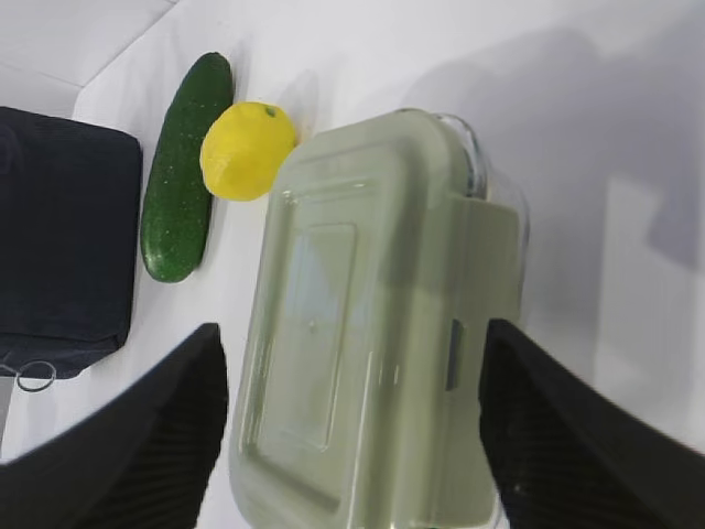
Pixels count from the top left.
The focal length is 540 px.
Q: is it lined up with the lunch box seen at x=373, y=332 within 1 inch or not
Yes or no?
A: Yes.
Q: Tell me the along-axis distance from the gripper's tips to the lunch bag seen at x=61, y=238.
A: 12.7 inches.
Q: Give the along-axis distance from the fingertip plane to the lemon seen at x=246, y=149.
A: 7.4 inches.
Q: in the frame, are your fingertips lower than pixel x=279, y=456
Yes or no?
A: No.
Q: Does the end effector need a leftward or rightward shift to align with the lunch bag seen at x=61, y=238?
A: Left.
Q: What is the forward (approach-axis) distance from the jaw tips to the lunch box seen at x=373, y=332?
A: 0.9 inches.
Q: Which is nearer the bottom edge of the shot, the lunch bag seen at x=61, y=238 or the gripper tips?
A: The gripper tips.
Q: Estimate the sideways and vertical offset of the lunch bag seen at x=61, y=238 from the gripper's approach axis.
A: Left 9.2 inches and down 4.3 inches.
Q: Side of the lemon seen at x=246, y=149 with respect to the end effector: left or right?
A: Left.
